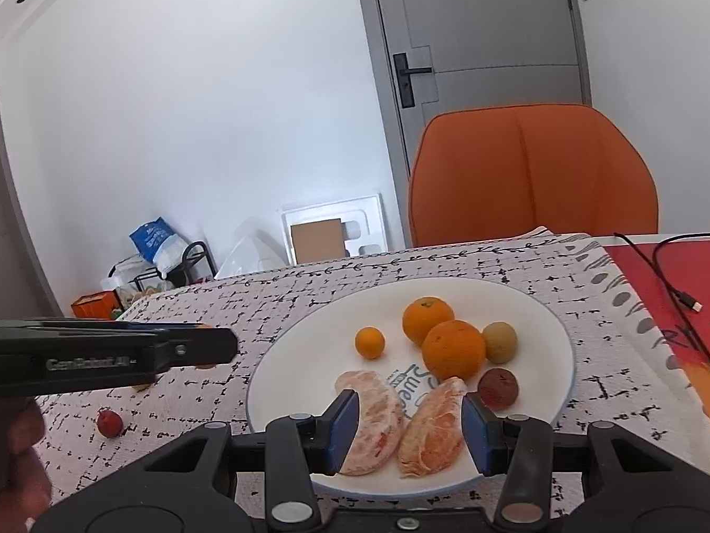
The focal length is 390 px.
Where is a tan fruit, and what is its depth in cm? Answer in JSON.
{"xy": [500, 342], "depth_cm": 25.3}
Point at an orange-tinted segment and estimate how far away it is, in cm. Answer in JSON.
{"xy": [434, 432], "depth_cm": 20.1}
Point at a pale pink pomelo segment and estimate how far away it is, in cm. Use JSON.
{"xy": [374, 432], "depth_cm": 20.7}
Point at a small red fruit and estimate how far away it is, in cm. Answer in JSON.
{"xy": [110, 422], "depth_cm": 24.8}
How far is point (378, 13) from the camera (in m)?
1.26
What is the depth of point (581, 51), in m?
1.26
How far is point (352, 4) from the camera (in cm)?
125.0
